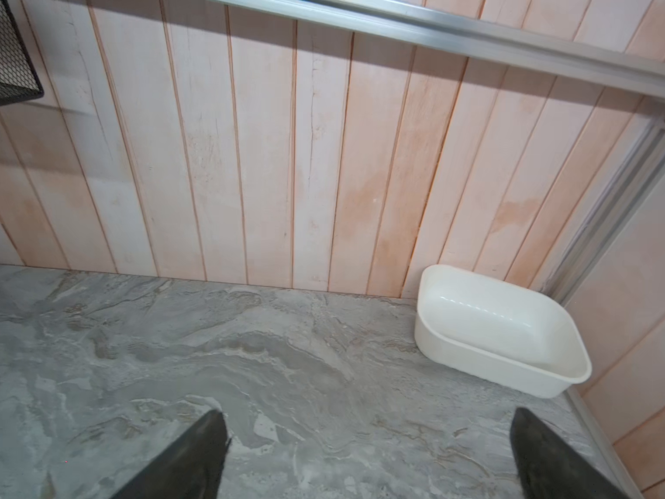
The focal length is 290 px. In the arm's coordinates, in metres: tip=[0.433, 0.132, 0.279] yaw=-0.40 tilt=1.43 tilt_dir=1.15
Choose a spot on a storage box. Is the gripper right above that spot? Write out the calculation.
Storage box: at (489, 364)
Where the gripper would land: below the image
Offset right in the image: about 0.197 m
Offset up in the image: about 0.214 m
Image right, in the arm's axes = (cos(yaw), sin(yaw)) = (cos(-0.40), sin(-0.40)) = (0.921, -0.389)
Image up, in the arm's axes = (-sin(yaw), cos(yaw)) = (0.389, 0.921)
Move = offset right * image right + offset up * image up = 0.197 * (0.921, -0.389) + 0.214 * (0.389, 0.921) = (0.265, 0.120) m
Target = tip + move = (0.433, 0.132) + (0.265, 0.120) = (0.698, 0.252) m
Distance to move = sqrt(0.265^2 + 0.120^2) = 0.291 m
Lined up (within 0.02 m)? 0.291 >= 0.02, so no
